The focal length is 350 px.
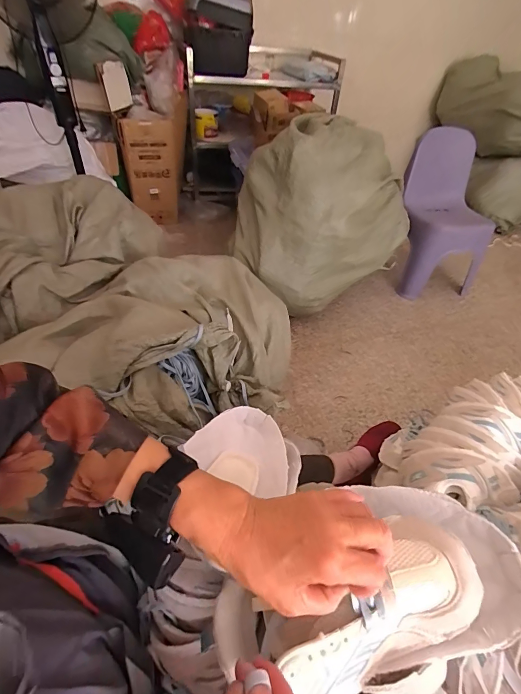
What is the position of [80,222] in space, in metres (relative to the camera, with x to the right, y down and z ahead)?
(-0.456, -0.315, 0.879)

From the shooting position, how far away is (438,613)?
28.8 centimetres

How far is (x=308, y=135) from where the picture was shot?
0.968m

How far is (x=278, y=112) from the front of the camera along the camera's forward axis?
1.234 metres

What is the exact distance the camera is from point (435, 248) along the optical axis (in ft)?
4.205

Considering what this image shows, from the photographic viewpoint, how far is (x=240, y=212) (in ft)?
3.742

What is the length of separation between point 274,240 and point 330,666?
3.244 ft

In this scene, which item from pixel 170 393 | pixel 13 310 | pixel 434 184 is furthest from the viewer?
pixel 434 184

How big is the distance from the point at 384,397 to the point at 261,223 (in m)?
0.662

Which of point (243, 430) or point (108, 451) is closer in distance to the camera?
point (108, 451)

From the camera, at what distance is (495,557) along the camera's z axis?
32.5 cm

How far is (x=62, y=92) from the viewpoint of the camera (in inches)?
49.61

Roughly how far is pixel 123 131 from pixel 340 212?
36.18 inches

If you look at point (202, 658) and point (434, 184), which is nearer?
point (202, 658)

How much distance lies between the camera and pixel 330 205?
106.1cm

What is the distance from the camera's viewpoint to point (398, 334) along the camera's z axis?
1.290 meters

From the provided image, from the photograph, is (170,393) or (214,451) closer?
(214,451)

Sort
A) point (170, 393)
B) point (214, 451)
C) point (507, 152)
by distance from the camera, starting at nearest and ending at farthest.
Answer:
point (214, 451)
point (170, 393)
point (507, 152)

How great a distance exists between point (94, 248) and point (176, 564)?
0.810 meters

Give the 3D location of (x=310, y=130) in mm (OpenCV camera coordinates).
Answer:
(140, -608, 976)

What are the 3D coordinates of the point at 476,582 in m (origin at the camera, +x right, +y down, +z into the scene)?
(0.185, 0.202, 0.297)

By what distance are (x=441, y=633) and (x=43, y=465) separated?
1.180 feet

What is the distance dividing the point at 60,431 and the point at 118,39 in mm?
1345
